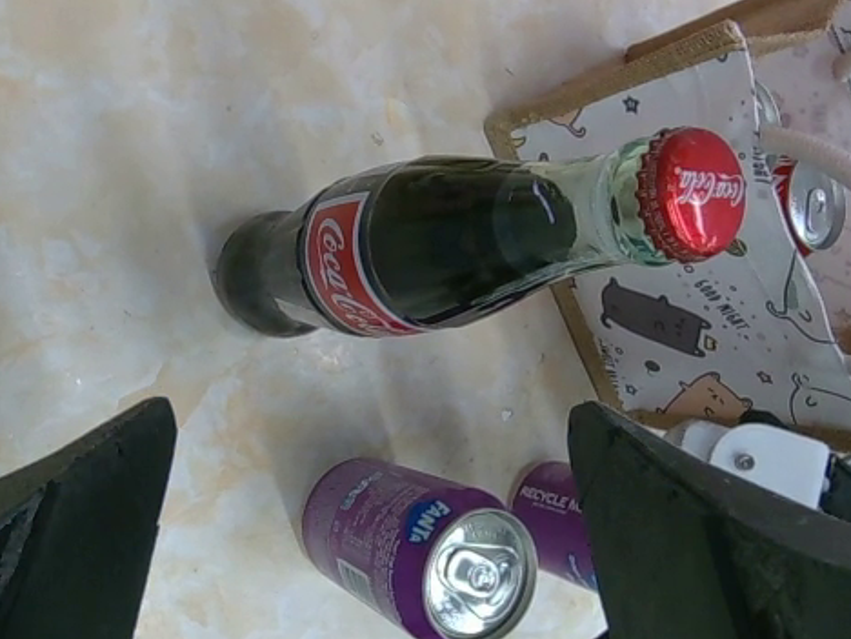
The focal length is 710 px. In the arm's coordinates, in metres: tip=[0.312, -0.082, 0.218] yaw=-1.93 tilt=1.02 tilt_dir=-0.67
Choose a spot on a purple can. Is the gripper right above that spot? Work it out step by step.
Purple can: at (546, 505)
Spot straight below the gripper: (186, 399)
Error right in the picture ≈ 0.189 m
Error up in the picture ≈ -0.059 m
Picture right, in the arm's axes = (cos(yaw), sin(yaw)) = (cos(-1.93), sin(-1.93)) = (-0.352, -0.936)
Picture up, in the arm's axes = (-sin(yaw), cos(yaw)) = (0.936, -0.352)
Move = error right × picture right + error up × picture up = 0.189 × (-0.352, -0.936) + (-0.059) × (0.936, -0.352) = (-0.122, -0.156) m
Target = tip + move = (0.312, -0.082) + (-0.122, -0.156) = (0.190, -0.238) m
Length of the move = √((-0.122)² + (-0.156)²) = 0.198 m
Lined up (within 0.02 m)? 0.198 ≥ 0.02, so no
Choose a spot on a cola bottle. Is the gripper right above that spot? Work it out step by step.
Cola bottle: at (424, 244)
Spot straight below the gripper: (186, 399)
Error right in the picture ≈ 0.034 m
Error up in the picture ≈ 0.046 m
Picture right, in the arm's axes = (cos(yaw), sin(yaw)) = (cos(-1.93), sin(-1.93)) = (-0.352, -0.936)
Picture up, in the arm's axes = (-sin(yaw), cos(yaw)) = (0.936, -0.352)
Move = error right × picture right + error up × picture up = 0.034 × (-0.352, -0.936) + 0.046 × (0.936, -0.352) = (0.031, -0.048) m
Target = tip + move = (0.312, -0.082) + (0.031, -0.048) = (0.343, -0.130) m
Length of the move = √(0.031² + (-0.048)²) = 0.057 m
Lined up (within 0.02 m)? 0.057 ≥ 0.02, so no
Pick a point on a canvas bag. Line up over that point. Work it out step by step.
Canvas bag: at (731, 335)
Spot straight below the gripper: (186, 399)
Error right in the picture ≈ 0.263 m
Error up in the picture ≈ 0.030 m
Picture right, in the arm's axes = (cos(yaw), sin(yaw)) = (cos(-1.93), sin(-1.93)) = (-0.352, -0.936)
Picture up, in the arm's axes = (-sin(yaw), cos(yaw)) = (0.936, -0.352)
Move = error right × picture right + error up × picture up = 0.263 × (-0.352, -0.936) + 0.030 × (0.936, -0.352) = (-0.064, -0.257) m
Target = tip + move = (0.312, -0.082) + (-0.064, -0.257) = (0.248, -0.339) m
Length of the move = √((-0.064)² + (-0.257)²) = 0.265 m
Lined up before moving (within 0.02 m)? 0.265 ≥ 0.02, so no
